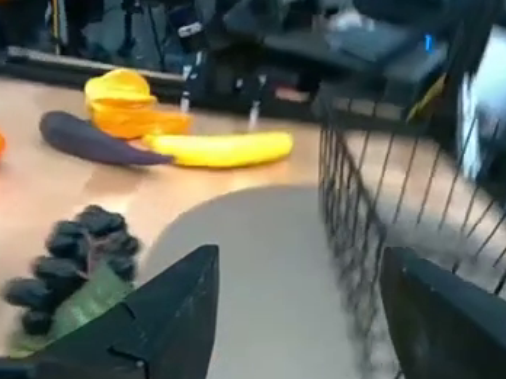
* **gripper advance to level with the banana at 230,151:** 42.5 cm
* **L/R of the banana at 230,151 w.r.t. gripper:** left
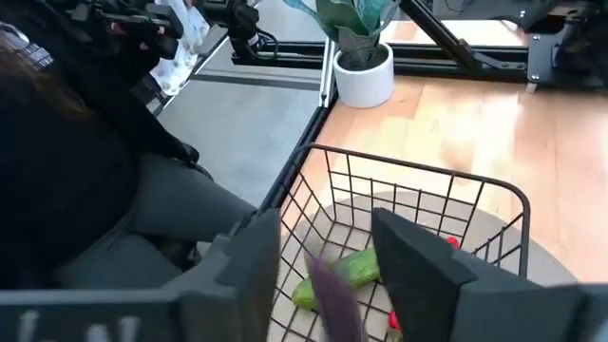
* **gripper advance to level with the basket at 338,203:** 27.2 cm
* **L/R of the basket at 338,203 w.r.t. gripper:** right
